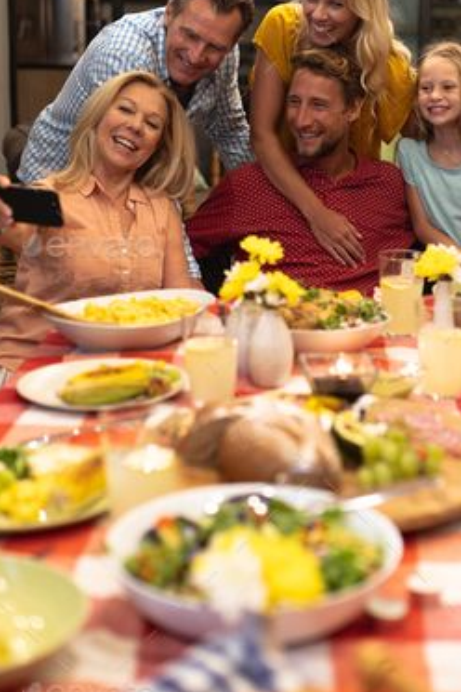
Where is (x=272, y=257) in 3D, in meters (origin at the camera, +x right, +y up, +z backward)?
(0.08, 0.16, -2.19)

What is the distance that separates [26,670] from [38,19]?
763cm

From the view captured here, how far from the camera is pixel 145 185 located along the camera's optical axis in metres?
2.66

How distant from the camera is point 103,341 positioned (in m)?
2.11

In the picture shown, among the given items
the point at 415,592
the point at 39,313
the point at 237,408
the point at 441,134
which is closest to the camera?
the point at 415,592

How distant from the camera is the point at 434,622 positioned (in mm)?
1134

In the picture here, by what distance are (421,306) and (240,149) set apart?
4.56 feet

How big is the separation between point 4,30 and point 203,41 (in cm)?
552

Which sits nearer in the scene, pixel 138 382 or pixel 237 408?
pixel 237 408

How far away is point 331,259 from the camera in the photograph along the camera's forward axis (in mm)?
2847

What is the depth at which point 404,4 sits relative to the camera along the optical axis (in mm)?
7931

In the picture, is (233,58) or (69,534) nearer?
(69,534)

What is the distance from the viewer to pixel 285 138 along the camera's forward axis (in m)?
2.93

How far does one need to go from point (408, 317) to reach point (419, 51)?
6.25 meters

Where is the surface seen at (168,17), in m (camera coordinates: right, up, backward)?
(-0.16, 0.82, -2.99)

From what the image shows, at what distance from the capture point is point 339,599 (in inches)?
41.2

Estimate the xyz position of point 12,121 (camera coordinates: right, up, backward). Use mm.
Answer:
(-1480, 1518, -8219)

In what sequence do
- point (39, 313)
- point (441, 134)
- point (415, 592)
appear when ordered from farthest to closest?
point (441, 134) > point (39, 313) > point (415, 592)

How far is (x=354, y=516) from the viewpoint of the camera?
1206mm

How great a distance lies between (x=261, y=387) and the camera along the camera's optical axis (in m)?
1.87

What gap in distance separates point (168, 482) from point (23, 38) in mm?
7281

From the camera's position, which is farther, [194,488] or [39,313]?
[39,313]

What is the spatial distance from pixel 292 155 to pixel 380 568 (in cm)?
193
